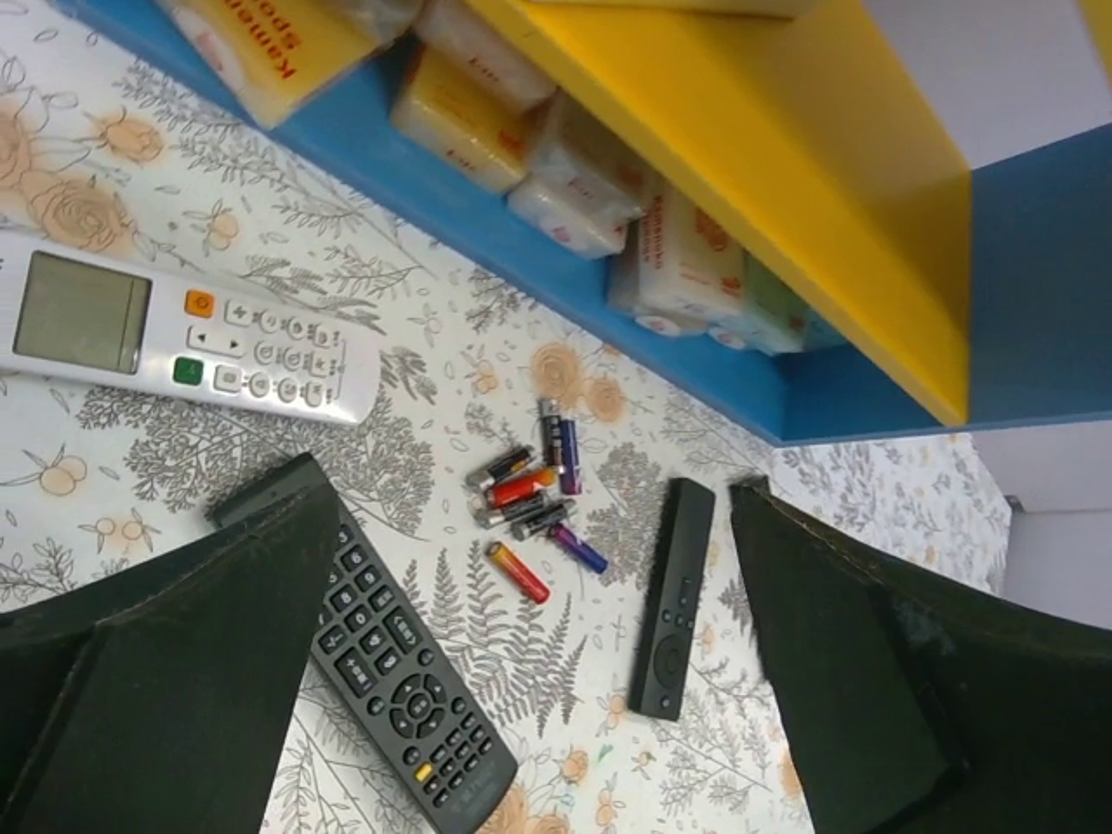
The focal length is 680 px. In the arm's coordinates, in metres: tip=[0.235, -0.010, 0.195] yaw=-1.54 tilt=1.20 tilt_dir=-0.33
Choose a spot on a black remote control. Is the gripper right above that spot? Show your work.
Black remote control: at (688, 508)
Spot straight below the gripper: (250, 523)
Offset right in the image: about 0.273 m
Offset up in the image: about 0.016 m
Image right, in the arm's axes = (cos(yaw), sin(yaw)) = (cos(-1.54), sin(-1.54)) = (0.031, -1.000)
Image up, in the arm's axes = (-sin(yaw), cos(yaw)) = (1.000, 0.031)
Move = offset right * image right + offset up * image up = 0.273 * (0.031, -1.000) + 0.016 * (1.000, 0.031) = (0.024, -0.273) m
Target = tip + move = (0.235, -0.010) + (0.024, -0.273) = (0.259, -0.283) m
Length of the move = sqrt(0.024^2 + (-0.273)^2) = 0.274 m
Lined up (within 0.02 m)? 0.274 >= 0.02, so no
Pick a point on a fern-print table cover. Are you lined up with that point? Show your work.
Fern-print table cover: at (122, 165)
Spot straight below the gripper: (250, 523)
Offset right in the image: about -0.061 m
Offset up in the image: about 0.137 m
Image right, in the arm's axes = (cos(yaw), sin(yaw)) = (cos(-1.54), sin(-1.54)) = (0.031, -1.000)
Image up, in the arm's axes = (-sin(yaw), cos(yaw)) = (1.000, 0.031)
Move = offset right * image right + offset up * image up = -0.061 * (0.031, -1.000) + 0.137 * (1.000, 0.031) = (0.135, 0.065) m
Target = tip + move = (0.235, -0.010) + (0.135, 0.065) = (0.370, 0.055) m
Length of the move = sqrt(0.135^2 + 0.065^2) = 0.150 m
Lined up (within 0.02 m)? 0.150 >= 0.02, so no
